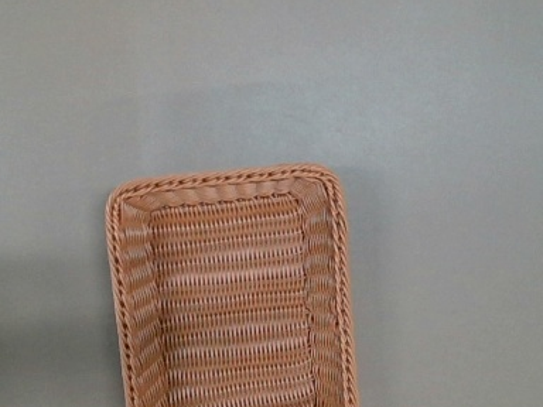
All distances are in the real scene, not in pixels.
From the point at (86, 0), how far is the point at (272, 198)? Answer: About 29.7 cm
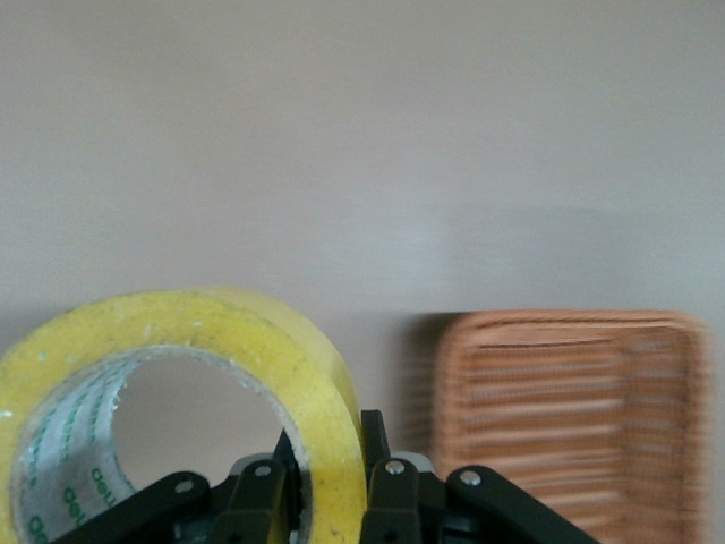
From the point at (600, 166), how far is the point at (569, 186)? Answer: About 4.3 cm
